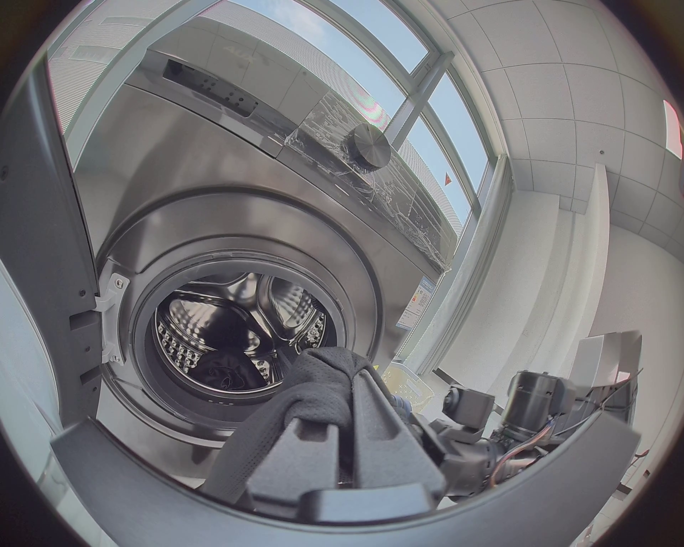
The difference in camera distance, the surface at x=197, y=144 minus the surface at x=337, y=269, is -0.127 m.
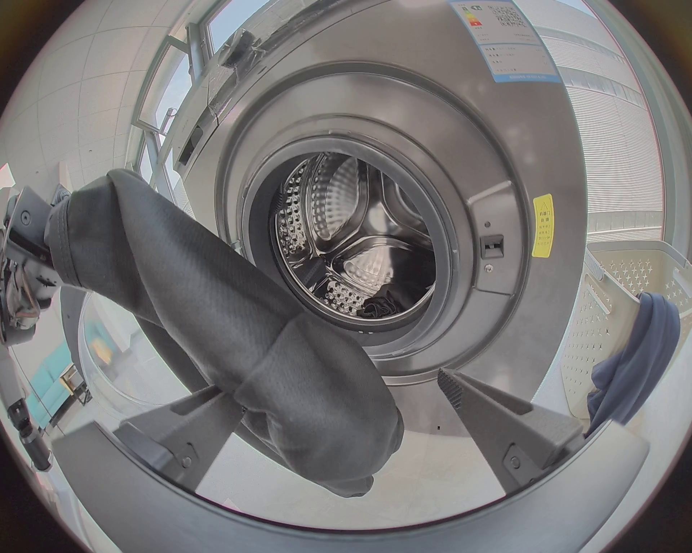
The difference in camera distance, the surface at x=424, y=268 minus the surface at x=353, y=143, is 0.338 m.
